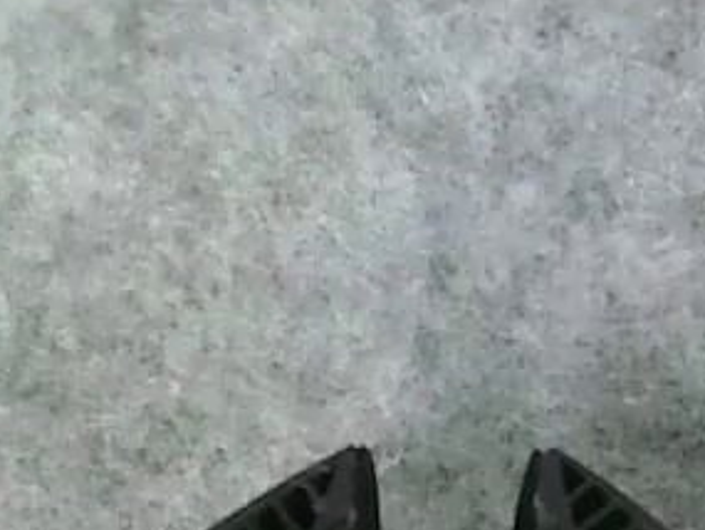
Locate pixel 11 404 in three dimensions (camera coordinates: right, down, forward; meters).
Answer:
(-0.042, 0.017, 0.143)

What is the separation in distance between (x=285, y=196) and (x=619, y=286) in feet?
0.142

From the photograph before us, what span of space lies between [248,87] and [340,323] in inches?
1.27

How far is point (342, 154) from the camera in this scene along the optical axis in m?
0.143

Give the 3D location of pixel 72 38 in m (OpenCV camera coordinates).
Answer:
(-0.036, -0.029, 0.148)

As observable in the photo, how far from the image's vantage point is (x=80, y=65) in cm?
14.8

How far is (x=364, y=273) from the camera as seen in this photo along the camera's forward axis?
0.141m

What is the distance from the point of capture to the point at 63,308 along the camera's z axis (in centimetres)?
14.4

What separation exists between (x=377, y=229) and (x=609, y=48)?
0.122ft

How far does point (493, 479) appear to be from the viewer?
0.447 ft

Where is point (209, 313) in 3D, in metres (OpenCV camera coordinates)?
(-0.018, 0.006, 0.142)

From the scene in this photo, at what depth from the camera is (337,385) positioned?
0.457 feet

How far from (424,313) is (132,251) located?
0.038 m

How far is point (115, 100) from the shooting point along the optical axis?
14.7 cm

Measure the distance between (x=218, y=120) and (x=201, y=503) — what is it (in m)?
0.048

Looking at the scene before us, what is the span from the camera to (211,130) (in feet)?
0.476

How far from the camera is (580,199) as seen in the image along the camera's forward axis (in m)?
0.139
